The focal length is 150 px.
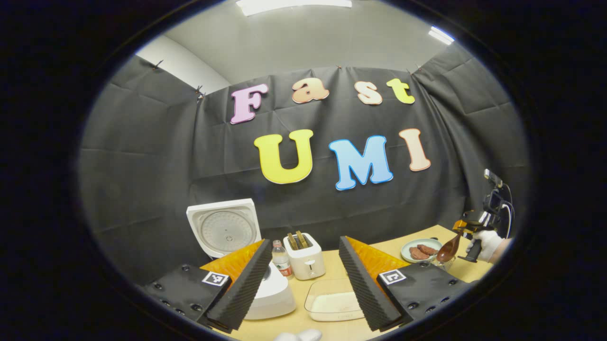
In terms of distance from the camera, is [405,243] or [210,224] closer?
[210,224]

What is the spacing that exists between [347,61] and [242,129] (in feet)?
7.213

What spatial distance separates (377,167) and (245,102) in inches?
40.30

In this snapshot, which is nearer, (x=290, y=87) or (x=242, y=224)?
(x=242, y=224)

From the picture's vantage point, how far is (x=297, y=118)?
90.0 cm

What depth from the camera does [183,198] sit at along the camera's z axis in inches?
29.62

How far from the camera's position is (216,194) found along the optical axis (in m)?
0.880

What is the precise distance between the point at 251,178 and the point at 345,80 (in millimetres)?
1008

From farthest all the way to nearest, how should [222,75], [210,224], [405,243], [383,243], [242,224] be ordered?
[222,75] > [383,243] > [405,243] > [242,224] > [210,224]

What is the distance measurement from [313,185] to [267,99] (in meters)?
0.741

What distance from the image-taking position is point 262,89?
93.8cm

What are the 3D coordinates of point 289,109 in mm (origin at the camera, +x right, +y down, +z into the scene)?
(-92, -476, 906)

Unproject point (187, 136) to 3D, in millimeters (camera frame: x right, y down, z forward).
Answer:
(-863, -315, 858)

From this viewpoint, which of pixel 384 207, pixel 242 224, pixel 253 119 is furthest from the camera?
pixel 253 119

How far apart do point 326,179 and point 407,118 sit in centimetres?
75.2

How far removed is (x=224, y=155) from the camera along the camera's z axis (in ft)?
2.960

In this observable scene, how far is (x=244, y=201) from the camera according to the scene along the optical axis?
50.6 cm

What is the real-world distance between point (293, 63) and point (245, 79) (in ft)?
3.122

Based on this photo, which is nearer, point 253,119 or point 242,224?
point 242,224

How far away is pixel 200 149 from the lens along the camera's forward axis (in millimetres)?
911

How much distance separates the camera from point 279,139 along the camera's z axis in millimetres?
886

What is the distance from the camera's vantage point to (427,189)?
0.754m

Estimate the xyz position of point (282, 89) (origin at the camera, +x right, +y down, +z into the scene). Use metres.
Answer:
(-0.148, -0.684, 0.924)
